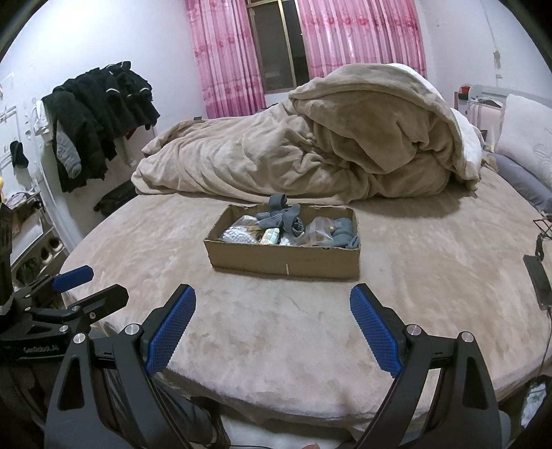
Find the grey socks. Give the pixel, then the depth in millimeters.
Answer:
[281, 216], 378 millimeters

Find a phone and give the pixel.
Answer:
(538, 280)

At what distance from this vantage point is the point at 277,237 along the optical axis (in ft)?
1.20

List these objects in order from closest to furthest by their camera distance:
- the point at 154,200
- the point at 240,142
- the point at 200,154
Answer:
the point at 240,142
the point at 200,154
the point at 154,200

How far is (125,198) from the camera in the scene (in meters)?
1.40

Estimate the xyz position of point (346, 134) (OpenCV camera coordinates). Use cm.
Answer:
(16.0, -20.0, 41.4)

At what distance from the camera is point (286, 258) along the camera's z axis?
1.047 feet

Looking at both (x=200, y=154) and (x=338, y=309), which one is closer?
(x=338, y=309)

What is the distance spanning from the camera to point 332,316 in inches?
10.66

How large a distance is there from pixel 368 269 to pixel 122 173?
212.1 centimetres

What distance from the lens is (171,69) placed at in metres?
1.97

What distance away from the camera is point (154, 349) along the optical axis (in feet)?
0.21

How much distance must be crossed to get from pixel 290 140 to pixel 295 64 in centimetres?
261.9

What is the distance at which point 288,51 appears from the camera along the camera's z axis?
7.026 feet

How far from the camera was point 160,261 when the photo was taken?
0.41 metres

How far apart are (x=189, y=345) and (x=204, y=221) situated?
0.34m

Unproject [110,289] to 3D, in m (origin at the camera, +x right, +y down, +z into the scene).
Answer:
(-0.118, 0.046, 0.117)

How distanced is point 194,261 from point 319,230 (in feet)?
0.81

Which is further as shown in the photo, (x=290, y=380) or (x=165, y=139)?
(x=165, y=139)
